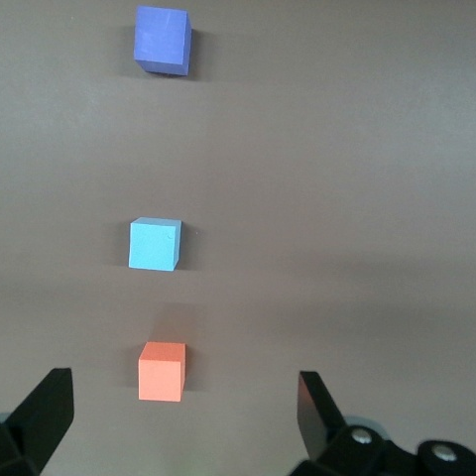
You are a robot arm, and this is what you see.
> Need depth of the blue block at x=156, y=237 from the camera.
It's roughly 49.3cm from the lens.
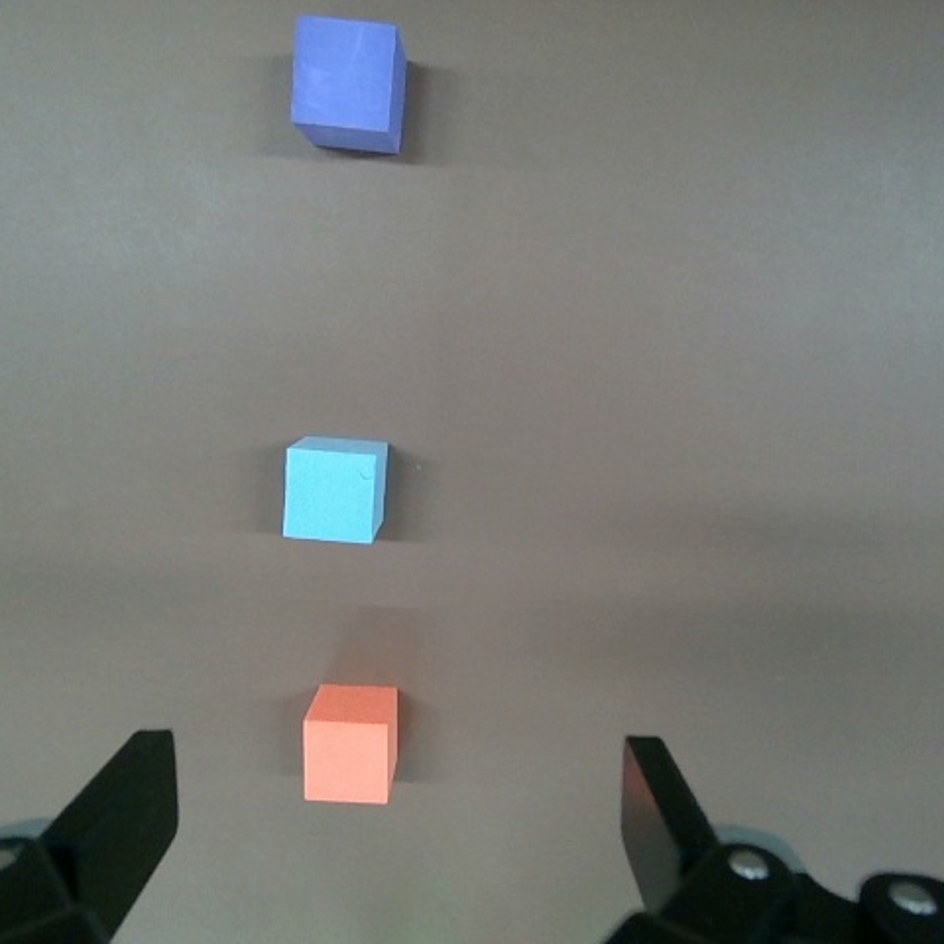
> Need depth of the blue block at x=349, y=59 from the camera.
It's roughly 44.6cm from the lens.
